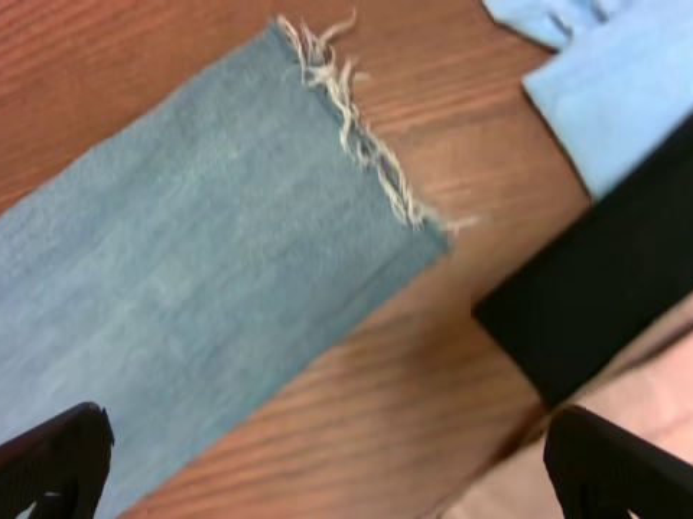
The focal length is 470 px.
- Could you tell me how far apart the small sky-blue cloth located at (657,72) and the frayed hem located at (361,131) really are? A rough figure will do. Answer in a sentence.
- In the real scene, the small sky-blue cloth located at (657,72) and the frayed hem located at (361,131) are separated by 13 cm, point to point.
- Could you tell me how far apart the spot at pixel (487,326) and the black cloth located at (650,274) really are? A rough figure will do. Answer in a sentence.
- In the real scene, the spot at pixel (487,326) and the black cloth located at (650,274) are separated by 7 cm, point to point.
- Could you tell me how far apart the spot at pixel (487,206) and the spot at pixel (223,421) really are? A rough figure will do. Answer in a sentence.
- In the real scene, the spot at pixel (487,206) and the spot at pixel (223,421) are separated by 17 cm, point to point.
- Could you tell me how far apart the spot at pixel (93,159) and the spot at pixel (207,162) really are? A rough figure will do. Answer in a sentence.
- In the real scene, the spot at pixel (93,159) and the spot at pixel (207,162) are separated by 7 cm, point to point.
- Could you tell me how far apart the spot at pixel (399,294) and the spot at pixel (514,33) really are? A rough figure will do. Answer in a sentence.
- In the real scene, the spot at pixel (399,294) and the spot at pixel (514,33) are separated by 14 cm, point to point.
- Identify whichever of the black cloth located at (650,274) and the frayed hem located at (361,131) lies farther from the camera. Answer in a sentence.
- Between the frayed hem located at (361,131) and the black cloth located at (650,274), the one that lies farther from the camera is the frayed hem.
